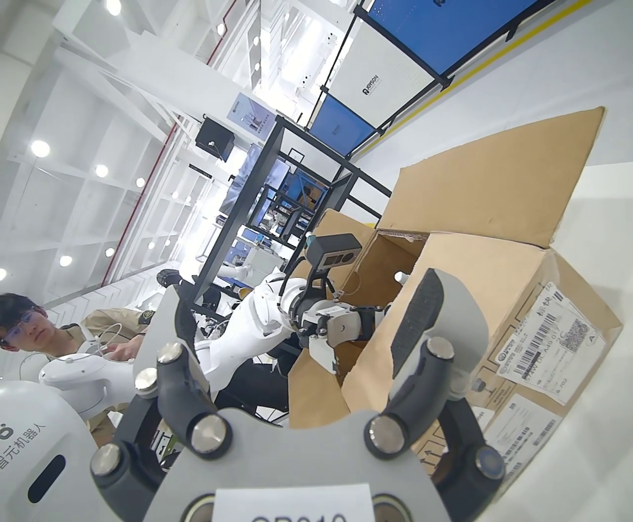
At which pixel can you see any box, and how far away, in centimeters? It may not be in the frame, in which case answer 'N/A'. [494, 296], 19 cm
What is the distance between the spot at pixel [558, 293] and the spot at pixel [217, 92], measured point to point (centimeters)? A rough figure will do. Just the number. 386
